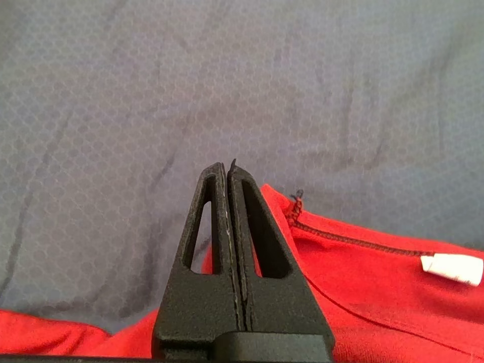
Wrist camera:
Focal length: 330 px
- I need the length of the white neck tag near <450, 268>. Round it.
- It's 0.03 m long.
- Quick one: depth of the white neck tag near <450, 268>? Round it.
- I'd estimate 0.17 m.
